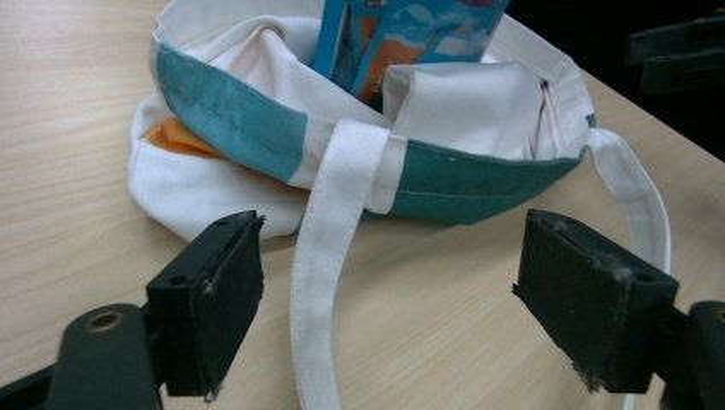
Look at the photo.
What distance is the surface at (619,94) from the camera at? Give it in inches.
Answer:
The surface at (619,94) sits about 19.9 in away.
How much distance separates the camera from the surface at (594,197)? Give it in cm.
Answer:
About 32.4 cm from the camera.
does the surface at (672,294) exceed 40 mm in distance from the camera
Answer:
yep
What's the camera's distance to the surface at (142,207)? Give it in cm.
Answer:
17.4 cm from the camera.
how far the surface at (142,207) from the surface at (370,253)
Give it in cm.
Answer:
My estimate is 11.9 cm.
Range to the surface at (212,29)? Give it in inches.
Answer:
I'd say 10.7 in.
